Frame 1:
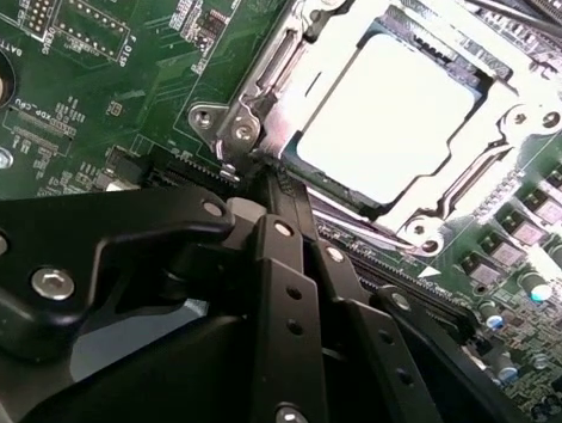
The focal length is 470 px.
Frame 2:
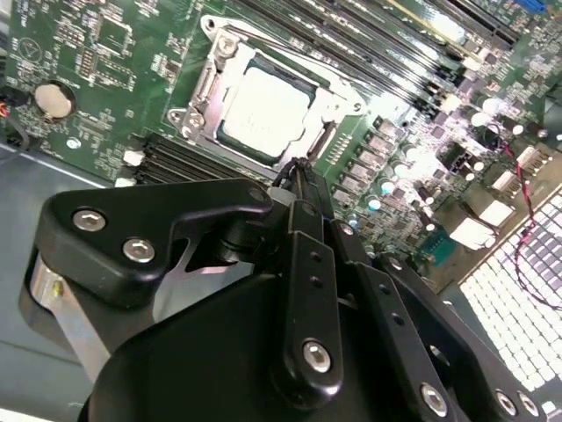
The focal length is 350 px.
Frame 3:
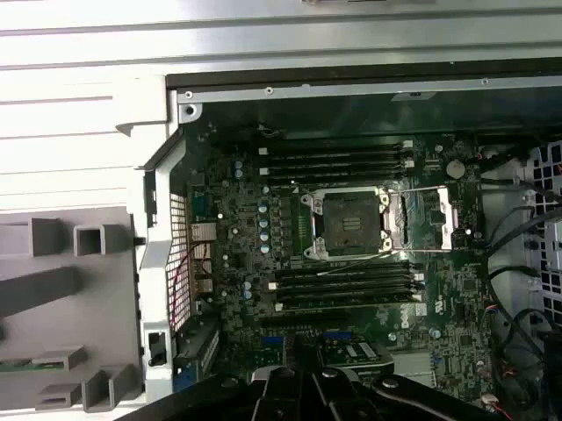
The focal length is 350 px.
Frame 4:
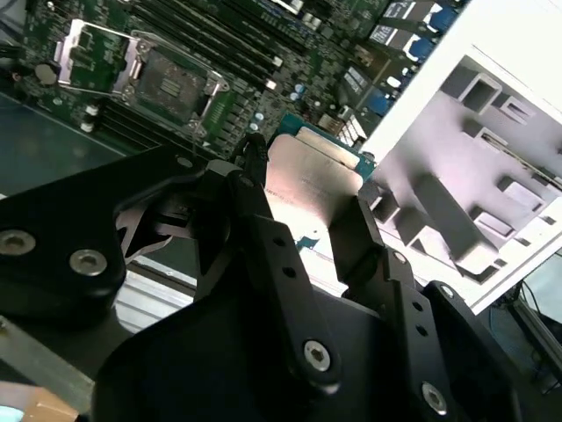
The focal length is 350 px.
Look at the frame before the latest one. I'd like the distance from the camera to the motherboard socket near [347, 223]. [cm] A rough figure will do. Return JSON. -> {"estimate_cm": 36}
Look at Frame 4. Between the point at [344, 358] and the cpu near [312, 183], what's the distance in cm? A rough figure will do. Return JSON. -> {"estimate_cm": 9}
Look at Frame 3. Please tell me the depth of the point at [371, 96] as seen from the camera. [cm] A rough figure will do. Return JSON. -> {"estimate_cm": 22}
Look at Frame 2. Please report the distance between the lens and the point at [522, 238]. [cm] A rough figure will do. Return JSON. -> {"estimate_cm": 18}
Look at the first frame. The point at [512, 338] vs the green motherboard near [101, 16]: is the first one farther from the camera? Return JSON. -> {"estimate": true}
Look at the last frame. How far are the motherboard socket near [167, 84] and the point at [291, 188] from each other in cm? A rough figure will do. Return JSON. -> {"estimate_cm": 26}
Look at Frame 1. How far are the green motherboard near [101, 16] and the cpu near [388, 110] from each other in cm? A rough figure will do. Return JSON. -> {"estimate_cm": 9}
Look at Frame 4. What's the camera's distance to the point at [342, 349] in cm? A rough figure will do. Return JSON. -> {"estimate_cm": 8}
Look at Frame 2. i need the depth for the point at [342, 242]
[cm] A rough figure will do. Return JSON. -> {"estimate_cm": 12}
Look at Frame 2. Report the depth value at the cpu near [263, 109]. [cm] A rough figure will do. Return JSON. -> {"estimate_cm": 20}
